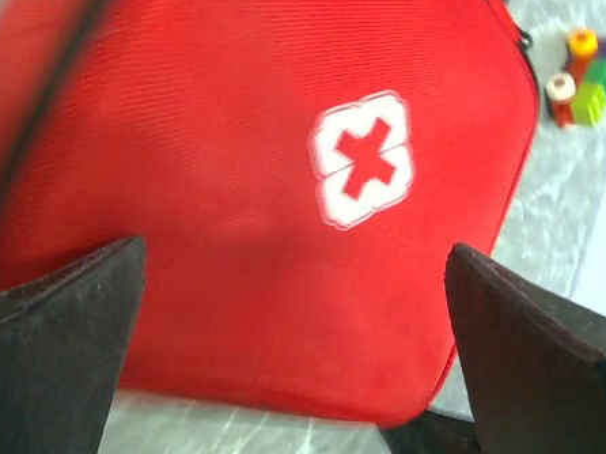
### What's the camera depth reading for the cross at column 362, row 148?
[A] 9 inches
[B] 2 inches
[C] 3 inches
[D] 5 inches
A

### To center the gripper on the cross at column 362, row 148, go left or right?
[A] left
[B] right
B

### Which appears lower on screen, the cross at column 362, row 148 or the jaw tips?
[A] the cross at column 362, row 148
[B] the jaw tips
B

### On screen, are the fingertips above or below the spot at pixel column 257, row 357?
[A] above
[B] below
A

